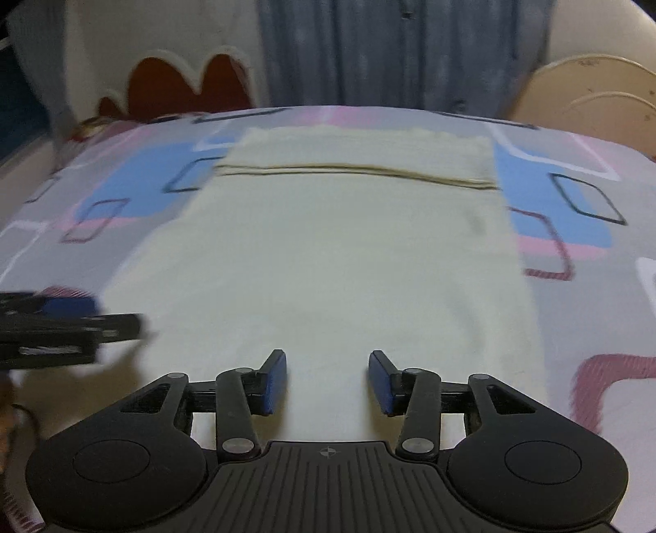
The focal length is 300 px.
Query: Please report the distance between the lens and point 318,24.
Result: I'd say 98.8 cm.
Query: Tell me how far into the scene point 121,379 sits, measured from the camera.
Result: It's about 19.2 cm away.
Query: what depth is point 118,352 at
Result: Roughly 20.9 cm from the viewpoint.
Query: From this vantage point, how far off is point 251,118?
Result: The camera is 58.1 cm from point 251,118.
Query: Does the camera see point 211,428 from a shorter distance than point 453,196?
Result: Yes
